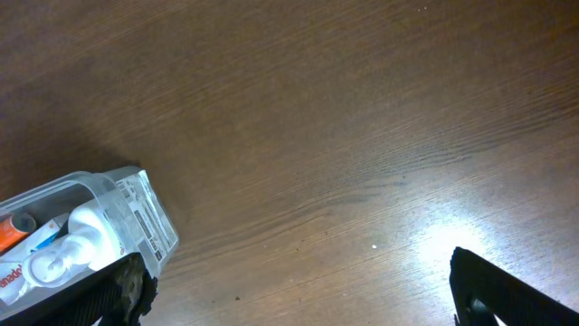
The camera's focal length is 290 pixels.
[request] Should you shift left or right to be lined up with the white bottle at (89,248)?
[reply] To grasp the white bottle at (89,248), the jaws have to slide left.
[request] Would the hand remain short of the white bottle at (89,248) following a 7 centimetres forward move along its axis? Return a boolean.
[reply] true
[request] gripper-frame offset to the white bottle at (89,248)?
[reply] In the tool frame, the offset from the fingertips to the white bottle at (89,248) is 16.7 centimetres left, 9.6 centimetres down and 11.9 centimetres forward.
